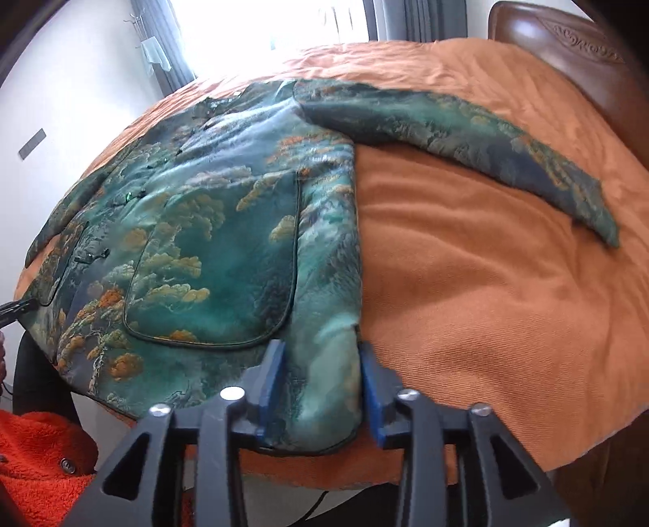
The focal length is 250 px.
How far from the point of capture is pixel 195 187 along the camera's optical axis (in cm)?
19.7

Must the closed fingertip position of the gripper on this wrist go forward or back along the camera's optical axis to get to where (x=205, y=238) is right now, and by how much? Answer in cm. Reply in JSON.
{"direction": "forward", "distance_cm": 3.3}

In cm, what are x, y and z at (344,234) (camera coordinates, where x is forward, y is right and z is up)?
(14.6, 1.5, 2.6)

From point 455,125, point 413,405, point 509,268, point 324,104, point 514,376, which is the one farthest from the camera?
point 324,104

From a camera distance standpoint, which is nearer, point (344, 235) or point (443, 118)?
point (344, 235)

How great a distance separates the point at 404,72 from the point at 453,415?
2.204 ft

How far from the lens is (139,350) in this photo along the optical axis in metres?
0.122

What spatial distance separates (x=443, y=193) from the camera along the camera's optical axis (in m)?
0.173

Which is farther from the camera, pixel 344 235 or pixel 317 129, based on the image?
pixel 317 129

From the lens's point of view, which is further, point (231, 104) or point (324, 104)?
point (231, 104)

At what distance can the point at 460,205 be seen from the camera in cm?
16.4

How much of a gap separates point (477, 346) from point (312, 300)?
0.297ft

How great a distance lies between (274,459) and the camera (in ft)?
0.334

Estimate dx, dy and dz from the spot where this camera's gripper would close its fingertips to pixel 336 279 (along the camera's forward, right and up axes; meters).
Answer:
(0.001, 0.008, 0.036)

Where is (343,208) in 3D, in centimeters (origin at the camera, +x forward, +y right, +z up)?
(16.0, 1.6, 4.5)

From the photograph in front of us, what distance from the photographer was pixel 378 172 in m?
0.200

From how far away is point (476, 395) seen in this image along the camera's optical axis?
0.095m

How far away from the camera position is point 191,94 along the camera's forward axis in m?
0.624

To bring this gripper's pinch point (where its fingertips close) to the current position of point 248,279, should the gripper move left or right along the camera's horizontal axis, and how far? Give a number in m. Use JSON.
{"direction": "left", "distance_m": 0.042}

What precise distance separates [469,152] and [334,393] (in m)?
0.238

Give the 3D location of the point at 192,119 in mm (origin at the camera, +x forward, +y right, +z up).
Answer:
(372, -246, 309)

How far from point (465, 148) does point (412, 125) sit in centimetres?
5.9

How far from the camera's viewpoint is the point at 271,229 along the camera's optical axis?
16.0 cm

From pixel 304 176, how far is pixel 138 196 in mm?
205

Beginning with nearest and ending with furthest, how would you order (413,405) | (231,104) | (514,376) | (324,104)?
(413,405)
(514,376)
(324,104)
(231,104)

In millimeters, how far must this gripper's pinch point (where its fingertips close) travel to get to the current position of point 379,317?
34

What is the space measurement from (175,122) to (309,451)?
0.574 meters
